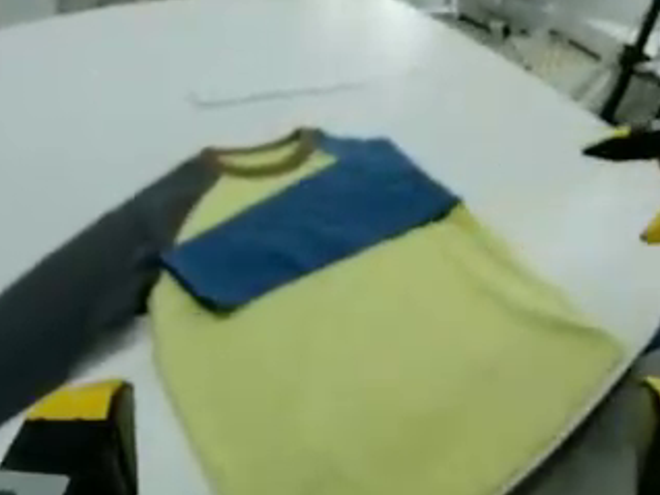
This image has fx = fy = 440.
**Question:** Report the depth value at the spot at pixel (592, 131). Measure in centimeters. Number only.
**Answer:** 71.2

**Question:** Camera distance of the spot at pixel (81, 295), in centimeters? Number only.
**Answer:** 33.3

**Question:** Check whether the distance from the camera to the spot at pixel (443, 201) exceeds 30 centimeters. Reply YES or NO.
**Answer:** YES

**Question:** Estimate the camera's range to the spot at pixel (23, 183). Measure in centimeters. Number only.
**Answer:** 41.6

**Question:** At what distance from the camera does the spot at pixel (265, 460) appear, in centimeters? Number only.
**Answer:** 26.7

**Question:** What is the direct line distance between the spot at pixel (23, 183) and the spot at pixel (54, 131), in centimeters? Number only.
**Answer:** 11.2

